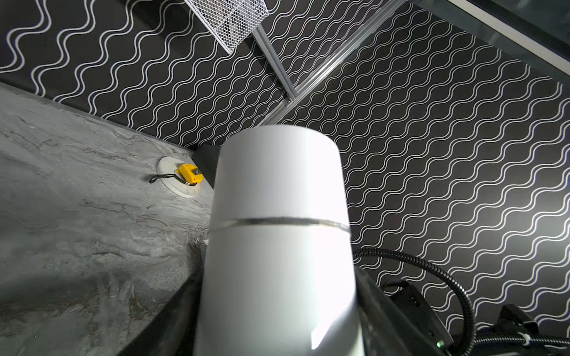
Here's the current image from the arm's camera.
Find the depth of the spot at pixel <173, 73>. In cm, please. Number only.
47.3

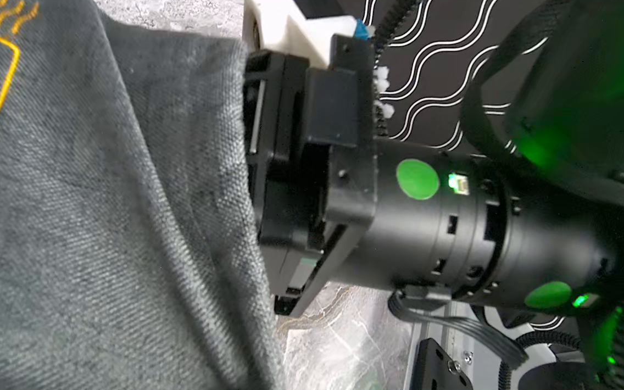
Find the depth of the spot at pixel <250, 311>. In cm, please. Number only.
9.7

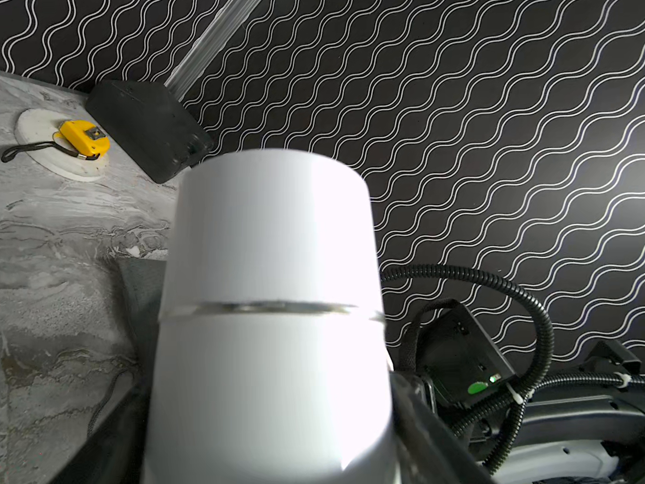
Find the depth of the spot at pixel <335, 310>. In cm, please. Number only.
7.4

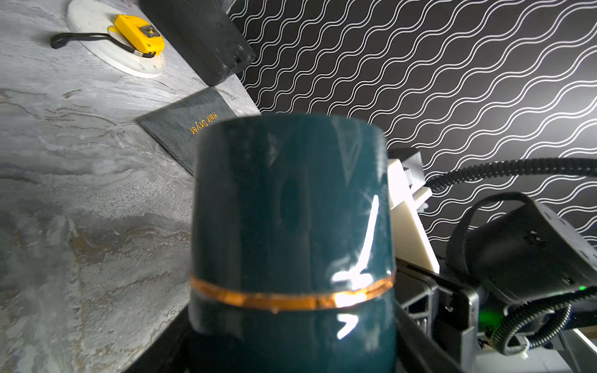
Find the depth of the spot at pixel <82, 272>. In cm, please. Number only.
18.6

